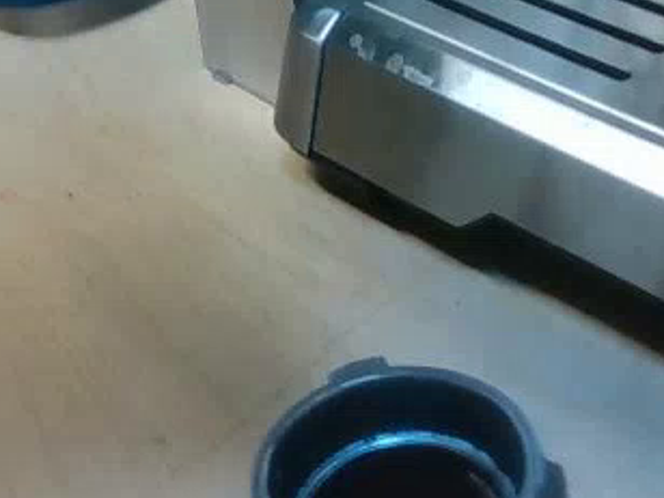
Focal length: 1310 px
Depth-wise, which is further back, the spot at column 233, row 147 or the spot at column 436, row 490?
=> The spot at column 233, row 147.
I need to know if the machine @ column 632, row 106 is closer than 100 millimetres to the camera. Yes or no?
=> no
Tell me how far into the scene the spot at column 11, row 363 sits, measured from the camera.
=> I'd estimate 350 millimetres.
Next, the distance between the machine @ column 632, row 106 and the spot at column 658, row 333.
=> 61 millimetres or so.
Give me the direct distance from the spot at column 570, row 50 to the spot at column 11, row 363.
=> Roughly 169 millimetres.
